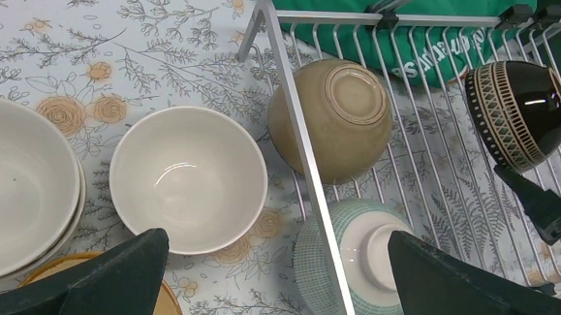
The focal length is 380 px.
(1) open gripper how much for the black patterned bowl at pixel <522, 111>? (in centimetres)
Solution: 9.5
(2) Compute the depth of the fern-print table cover at pixel <100, 43> in camera coordinates. (in centimetres)
Solution: 35.4
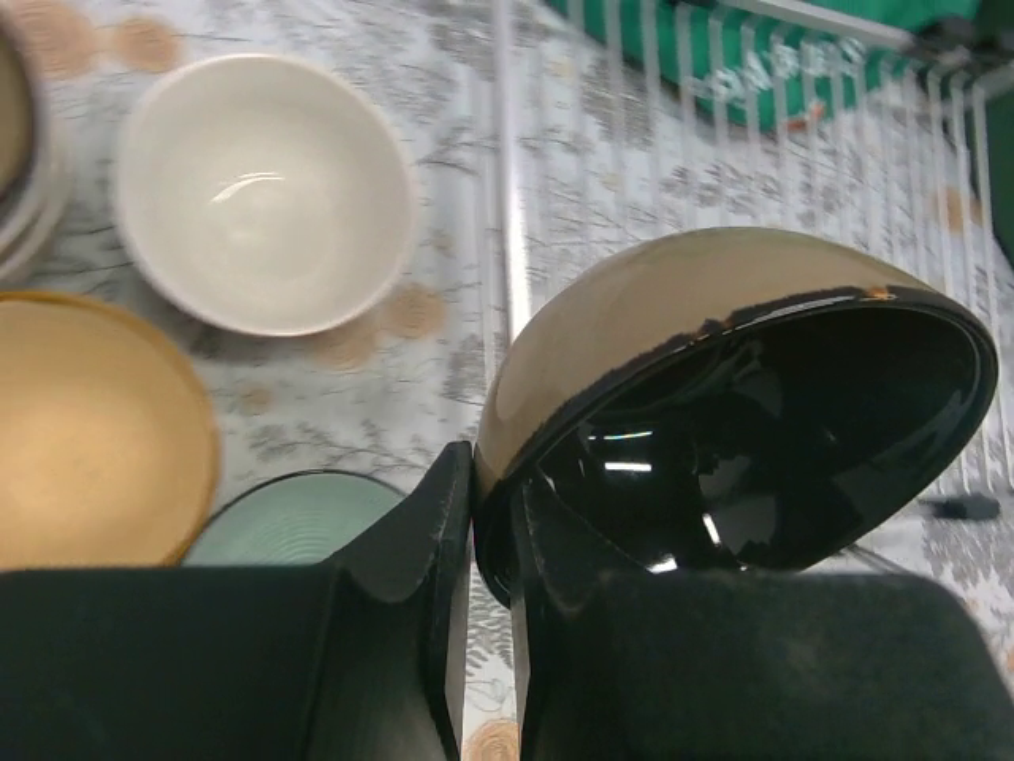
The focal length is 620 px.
(3) open gripper how much for the white bowl at pixel <265, 191>? (in centimetres)
Solution: 11.4
(4) Compute the depth of the white bowl at pixel <265, 191> in camera coordinates. (in centimetres)
Solution: 29.3
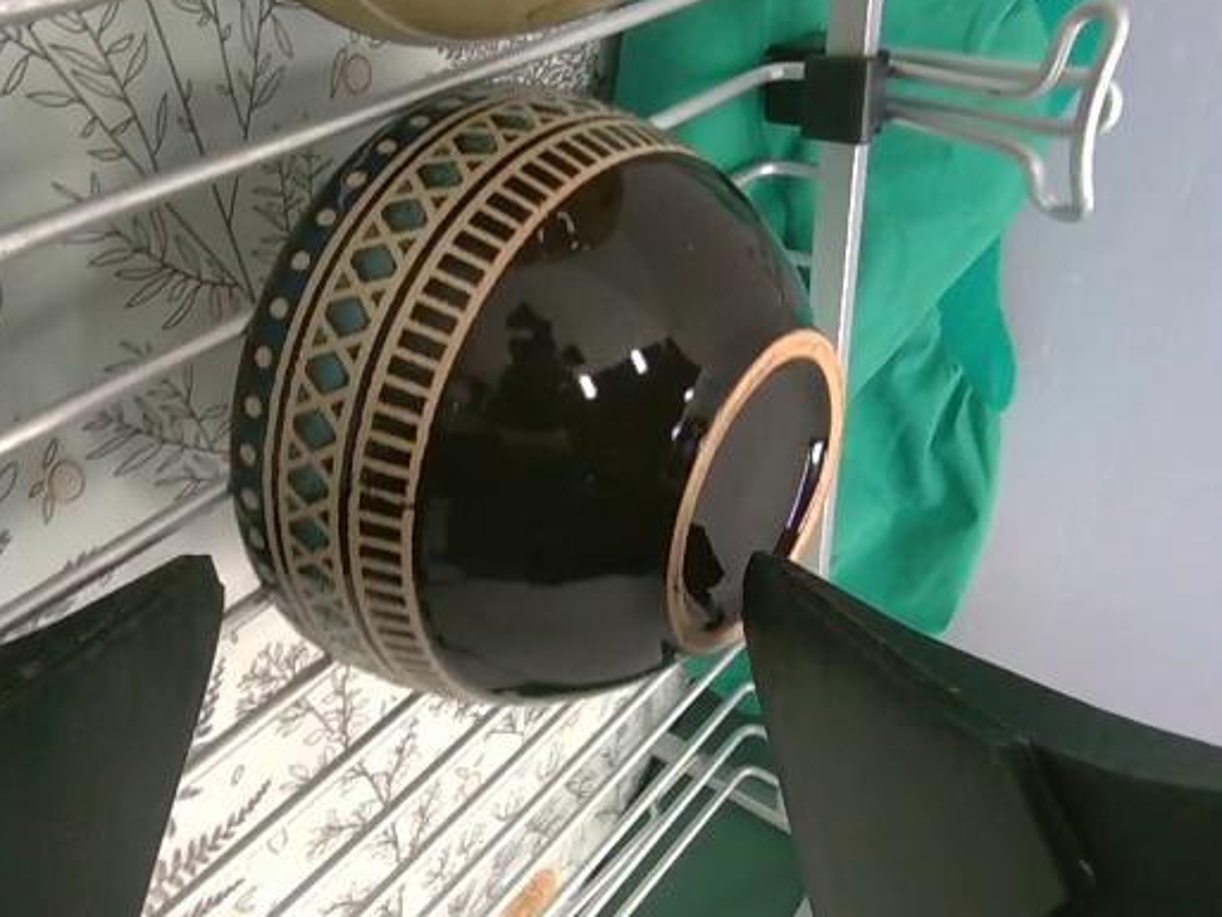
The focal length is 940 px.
(5) Compute the depth of the black patterned bowl at pixel <537, 403> in camera coordinates. (in centimetres)
Solution: 12.2
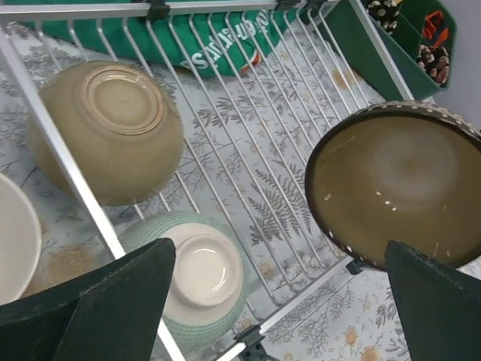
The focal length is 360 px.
(6) Compute the depth of the tan bowl at pixel <116, 119> in camera coordinates. (in centimetres)
Solution: 23.6
